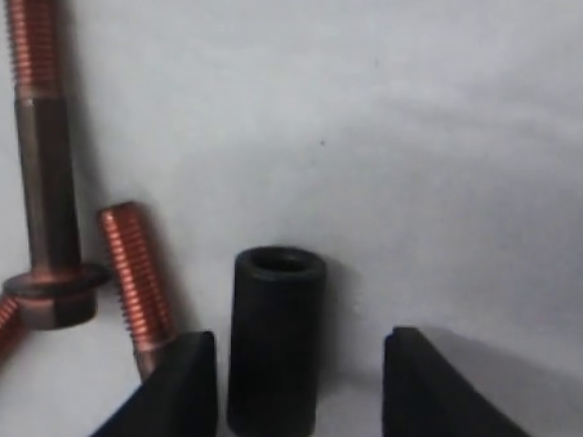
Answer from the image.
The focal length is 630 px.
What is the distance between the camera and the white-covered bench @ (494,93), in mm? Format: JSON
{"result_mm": 107}
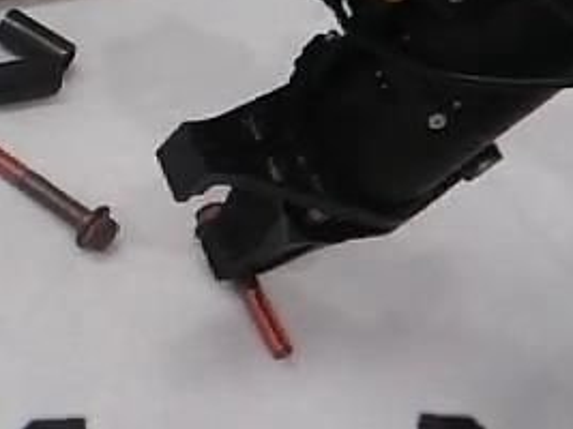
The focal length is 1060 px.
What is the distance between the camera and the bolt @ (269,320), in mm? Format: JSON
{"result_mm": 432}
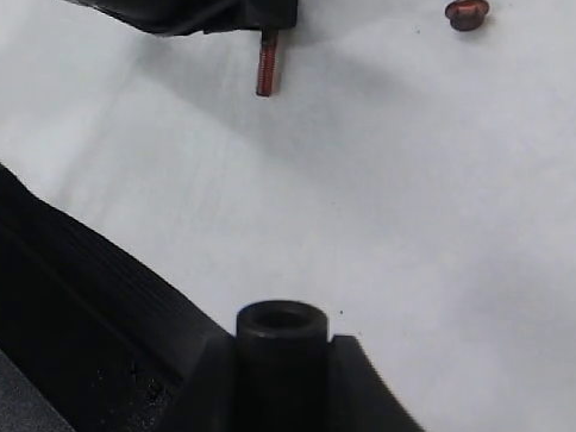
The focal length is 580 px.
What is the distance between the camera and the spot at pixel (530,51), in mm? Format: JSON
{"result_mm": 251}
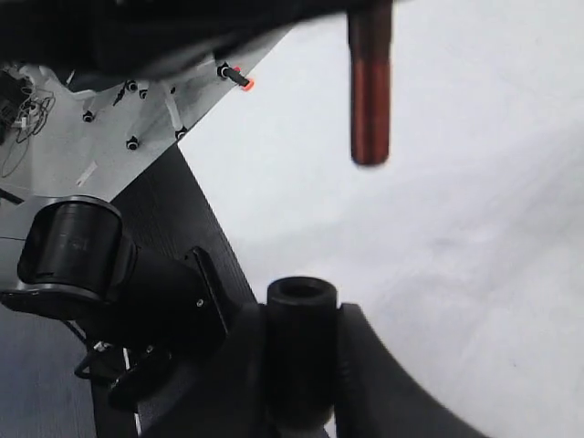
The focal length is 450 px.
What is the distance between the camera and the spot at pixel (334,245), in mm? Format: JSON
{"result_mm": 366}
